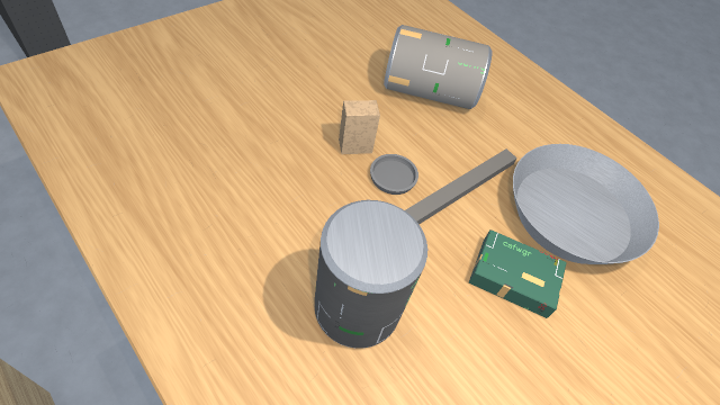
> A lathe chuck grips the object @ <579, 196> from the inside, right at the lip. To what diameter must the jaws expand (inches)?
5.7
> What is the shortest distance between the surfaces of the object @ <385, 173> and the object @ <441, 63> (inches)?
3.5
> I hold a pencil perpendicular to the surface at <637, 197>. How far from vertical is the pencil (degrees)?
63
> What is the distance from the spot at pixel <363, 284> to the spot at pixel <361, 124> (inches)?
8.6
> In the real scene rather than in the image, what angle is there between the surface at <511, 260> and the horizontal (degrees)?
0
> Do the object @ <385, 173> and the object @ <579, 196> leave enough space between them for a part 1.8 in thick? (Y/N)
Y
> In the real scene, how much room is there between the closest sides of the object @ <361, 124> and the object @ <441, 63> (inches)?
2.6
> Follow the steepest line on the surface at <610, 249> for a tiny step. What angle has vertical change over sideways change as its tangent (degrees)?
0
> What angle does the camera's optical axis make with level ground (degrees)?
53
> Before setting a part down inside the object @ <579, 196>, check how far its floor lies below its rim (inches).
1.0
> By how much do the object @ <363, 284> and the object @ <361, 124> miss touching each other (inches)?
5.4
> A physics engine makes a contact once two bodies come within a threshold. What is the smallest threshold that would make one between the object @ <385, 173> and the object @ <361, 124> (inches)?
0.5
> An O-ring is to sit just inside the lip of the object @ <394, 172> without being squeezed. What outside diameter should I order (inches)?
1.8
